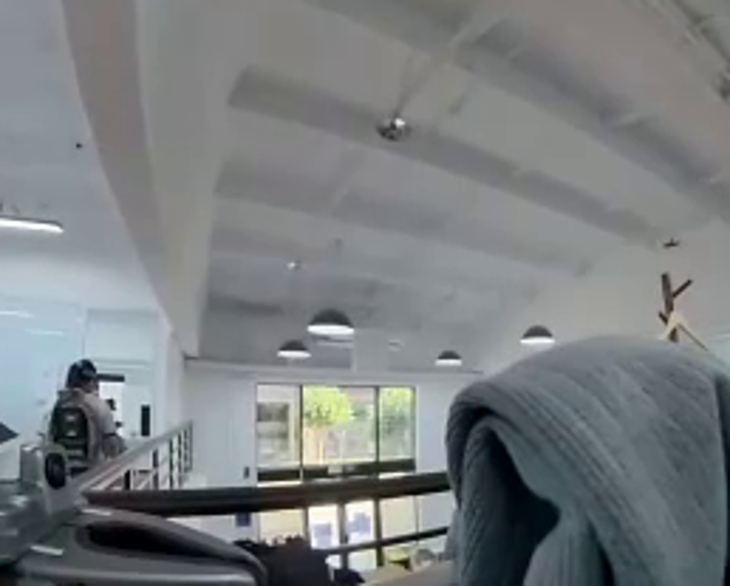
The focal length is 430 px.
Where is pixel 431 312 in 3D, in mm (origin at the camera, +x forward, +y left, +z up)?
(7294, -1077, -327)

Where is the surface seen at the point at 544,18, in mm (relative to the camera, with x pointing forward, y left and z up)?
(2395, -971, 1805)

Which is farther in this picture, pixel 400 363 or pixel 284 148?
pixel 400 363

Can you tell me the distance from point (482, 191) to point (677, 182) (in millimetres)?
2185

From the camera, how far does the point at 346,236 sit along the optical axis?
19.033ft

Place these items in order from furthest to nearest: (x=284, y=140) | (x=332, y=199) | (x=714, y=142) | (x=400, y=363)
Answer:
(x=400, y=363)
(x=332, y=199)
(x=284, y=140)
(x=714, y=142)

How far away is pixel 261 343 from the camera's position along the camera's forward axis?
7427 mm

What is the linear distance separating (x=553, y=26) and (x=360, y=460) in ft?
21.020

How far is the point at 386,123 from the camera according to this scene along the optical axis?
2.641 meters

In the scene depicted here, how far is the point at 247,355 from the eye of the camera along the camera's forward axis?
289.83 inches

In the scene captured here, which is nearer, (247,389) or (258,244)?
(258,244)

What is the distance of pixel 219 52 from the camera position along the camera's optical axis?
3.295 m

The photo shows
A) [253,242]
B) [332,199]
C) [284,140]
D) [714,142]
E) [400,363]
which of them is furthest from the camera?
[400,363]

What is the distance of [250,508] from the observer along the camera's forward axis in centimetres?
142.1

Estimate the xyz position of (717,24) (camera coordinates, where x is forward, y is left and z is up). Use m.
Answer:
(1.734, -1.824, 1.705)

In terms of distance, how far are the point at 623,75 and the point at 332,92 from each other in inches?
91.76

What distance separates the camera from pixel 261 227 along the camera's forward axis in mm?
5849

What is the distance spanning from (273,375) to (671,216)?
6.429m

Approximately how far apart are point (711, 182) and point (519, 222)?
2524mm

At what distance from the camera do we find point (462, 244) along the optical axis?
18.783ft

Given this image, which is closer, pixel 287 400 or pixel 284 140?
pixel 284 140

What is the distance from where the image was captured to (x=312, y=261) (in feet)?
20.499

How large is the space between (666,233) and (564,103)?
3.340 m
